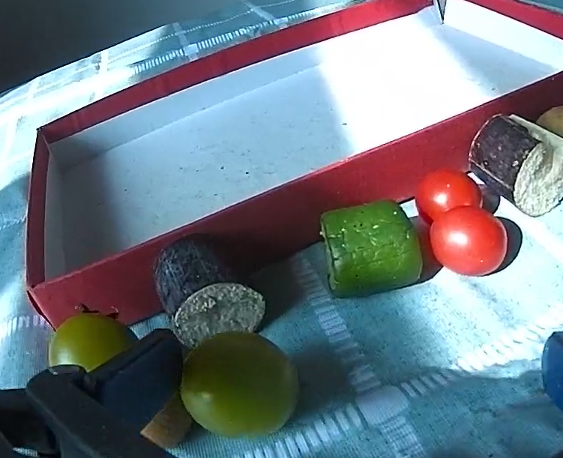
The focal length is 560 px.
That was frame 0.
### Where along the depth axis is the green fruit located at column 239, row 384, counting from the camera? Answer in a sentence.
The estimated depth of the green fruit located at column 239, row 384 from the camera is 14.8cm.

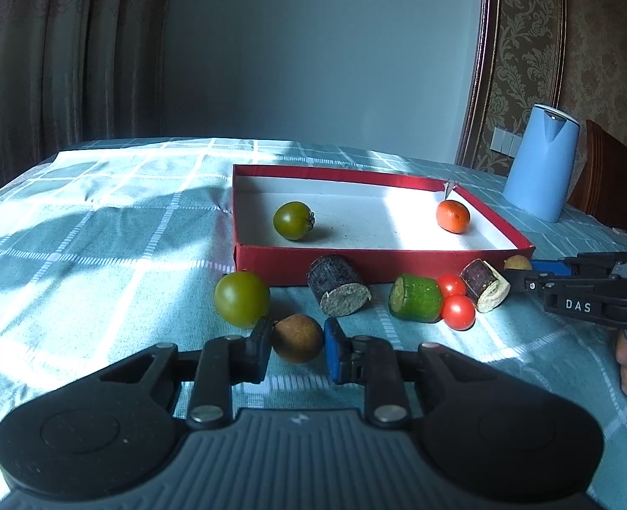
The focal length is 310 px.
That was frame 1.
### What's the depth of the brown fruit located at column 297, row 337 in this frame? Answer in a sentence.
The brown fruit located at column 297, row 337 is at a depth of 13.8cm.

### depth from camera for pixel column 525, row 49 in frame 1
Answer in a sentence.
Pixel column 525, row 49 in frame 1 has a depth from the camera of 76.9cm.

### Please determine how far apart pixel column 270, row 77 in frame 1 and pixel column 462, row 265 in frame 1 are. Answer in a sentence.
As the crow flies, pixel column 270, row 77 in frame 1 to pixel column 462, row 265 in frame 1 is 108.0cm.

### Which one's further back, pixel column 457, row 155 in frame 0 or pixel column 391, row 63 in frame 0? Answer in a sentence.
Of the two, pixel column 457, row 155 in frame 0 and pixel column 391, row 63 in frame 0, the farther is pixel column 391, row 63 in frame 0.

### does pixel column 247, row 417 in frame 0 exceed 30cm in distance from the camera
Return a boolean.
False

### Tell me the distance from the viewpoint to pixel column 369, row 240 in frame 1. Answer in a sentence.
Looking through the camera, pixel column 369, row 240 in frame 1 is about 30.5cm away.

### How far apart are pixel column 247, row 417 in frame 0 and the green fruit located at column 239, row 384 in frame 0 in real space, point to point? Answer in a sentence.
In the real scene, pixel column 247, row 417 in frame 0 and the green fruit located at column 239, row 384 in frame 0 are separated by 1.0cm, point to point.

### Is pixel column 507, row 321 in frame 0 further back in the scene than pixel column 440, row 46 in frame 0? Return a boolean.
False

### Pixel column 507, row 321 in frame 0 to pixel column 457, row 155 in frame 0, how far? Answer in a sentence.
Going straight from pixel column 507, row 321 in frame 0 to pixel column 457, row 155 in frame 0 covers 8.8cm.

